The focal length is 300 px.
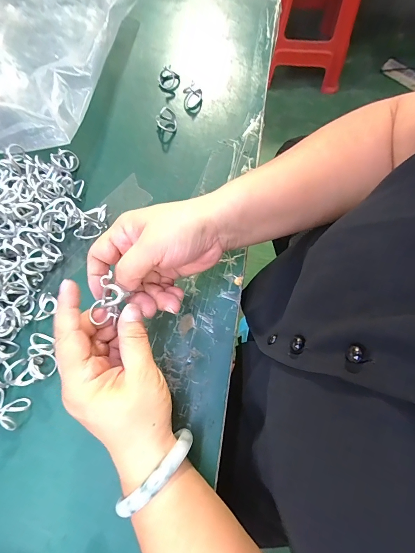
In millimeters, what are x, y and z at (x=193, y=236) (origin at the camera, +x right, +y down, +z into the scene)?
(-11, -30, 220)

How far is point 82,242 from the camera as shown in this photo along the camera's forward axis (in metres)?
0.32

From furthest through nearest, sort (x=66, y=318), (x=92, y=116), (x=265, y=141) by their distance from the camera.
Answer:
(x=265, y=141)
(x=92, y=116)
(x=66, y=318)

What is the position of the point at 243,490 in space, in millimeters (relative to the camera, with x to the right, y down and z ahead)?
(41, 240, 333)

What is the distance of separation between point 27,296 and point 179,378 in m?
0.17

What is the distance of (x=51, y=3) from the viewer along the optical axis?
400mm

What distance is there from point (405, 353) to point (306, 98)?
156.0 cm

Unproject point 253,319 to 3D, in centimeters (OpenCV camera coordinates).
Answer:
(4.7, 4.4, 30.5)

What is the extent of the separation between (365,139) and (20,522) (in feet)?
1.44

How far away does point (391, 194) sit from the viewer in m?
0.20

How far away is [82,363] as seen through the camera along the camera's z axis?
0.20m

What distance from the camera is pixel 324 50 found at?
48.14 inches

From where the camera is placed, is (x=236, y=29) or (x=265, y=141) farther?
(x=265, y=141)

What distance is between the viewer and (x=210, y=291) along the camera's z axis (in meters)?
0.30

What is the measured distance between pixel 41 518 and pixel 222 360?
7.87 inches

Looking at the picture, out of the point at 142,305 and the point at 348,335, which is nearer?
the point at 348,335

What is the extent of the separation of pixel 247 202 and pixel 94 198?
196 mm

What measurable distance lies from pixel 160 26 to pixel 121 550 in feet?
2.02

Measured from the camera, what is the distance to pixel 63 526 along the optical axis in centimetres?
24.7

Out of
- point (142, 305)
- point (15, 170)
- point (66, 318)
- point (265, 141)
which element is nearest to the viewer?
point (66, 318)

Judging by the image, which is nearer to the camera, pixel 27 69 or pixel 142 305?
pixel 142 305

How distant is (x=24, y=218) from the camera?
0.31 meters

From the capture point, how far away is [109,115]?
38.8cm
